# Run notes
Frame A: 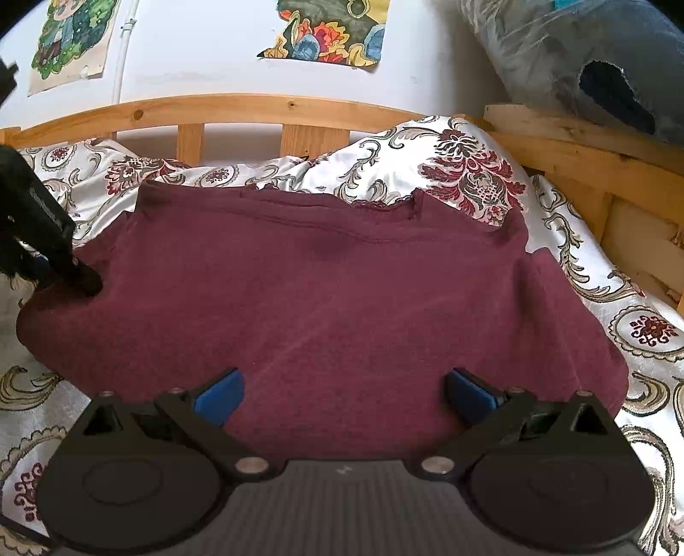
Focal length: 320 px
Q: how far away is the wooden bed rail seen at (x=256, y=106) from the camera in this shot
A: 17.9 inches
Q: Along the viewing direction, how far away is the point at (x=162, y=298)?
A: 7.2 inches
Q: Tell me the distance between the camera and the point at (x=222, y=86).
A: 18.7 inches
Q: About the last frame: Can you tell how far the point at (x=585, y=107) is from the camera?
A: 9.8 inches
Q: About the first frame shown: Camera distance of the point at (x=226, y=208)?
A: 11.4 inches
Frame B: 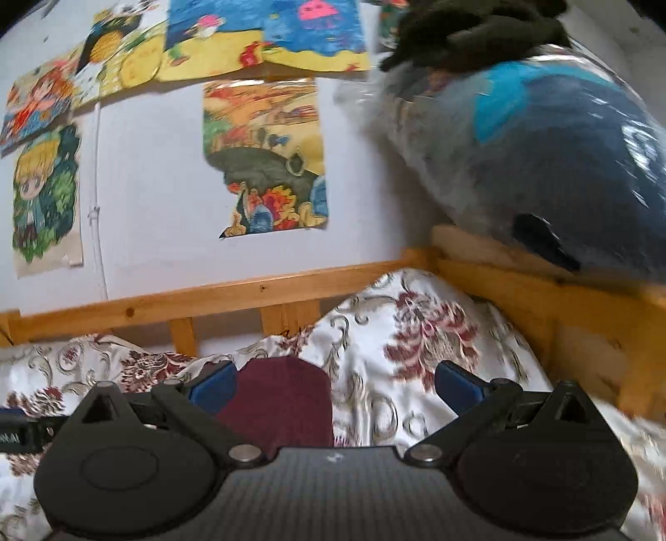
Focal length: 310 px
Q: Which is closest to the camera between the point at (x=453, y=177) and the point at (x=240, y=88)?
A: the point at (x=453, y=177)
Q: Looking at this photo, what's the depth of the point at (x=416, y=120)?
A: 17.9 inches
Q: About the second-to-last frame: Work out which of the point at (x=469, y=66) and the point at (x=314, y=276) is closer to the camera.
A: the point at (x=314, y=276)
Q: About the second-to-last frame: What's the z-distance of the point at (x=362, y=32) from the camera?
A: 18.4 inches
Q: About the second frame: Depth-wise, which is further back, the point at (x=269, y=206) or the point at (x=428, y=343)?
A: the point at (x=269, y=206)
